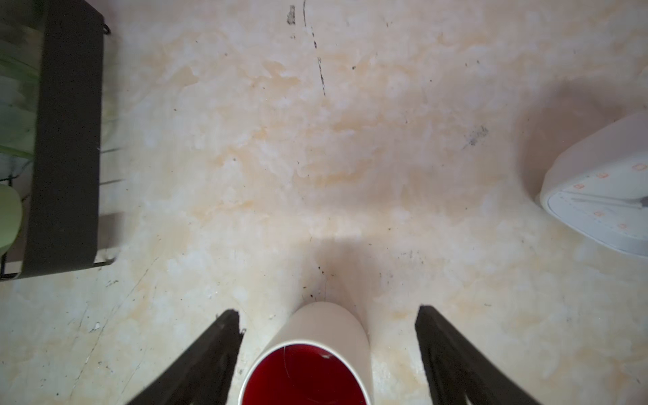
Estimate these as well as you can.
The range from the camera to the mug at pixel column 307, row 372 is 21.0 centimetres.
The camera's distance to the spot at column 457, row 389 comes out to 7.2 centimetres.
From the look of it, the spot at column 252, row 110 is 26.0 centimetres from the camera.
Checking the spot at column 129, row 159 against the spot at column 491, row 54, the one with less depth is the spot at column 491, row 54.
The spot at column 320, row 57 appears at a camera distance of 25.6 centimetres.
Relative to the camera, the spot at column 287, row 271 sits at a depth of 23.2 centimetres.
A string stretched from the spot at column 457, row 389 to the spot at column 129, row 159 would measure 36.1 centimetres.
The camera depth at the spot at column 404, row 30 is 24.6 centimetres.
